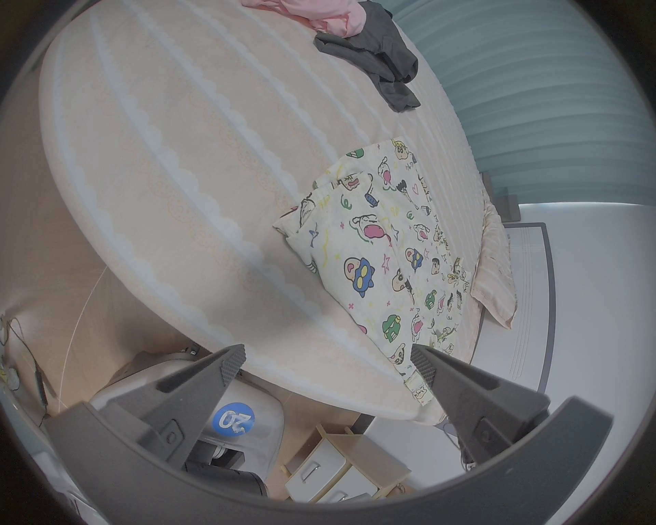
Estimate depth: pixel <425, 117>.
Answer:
38.3 centimetres
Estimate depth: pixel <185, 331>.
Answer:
12.1 centimetres
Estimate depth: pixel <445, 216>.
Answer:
41.8 centimetres
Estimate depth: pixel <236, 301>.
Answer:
14.7 centimetres
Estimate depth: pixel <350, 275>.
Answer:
20.9 centimetres
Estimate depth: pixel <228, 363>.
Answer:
7.3 centimetres
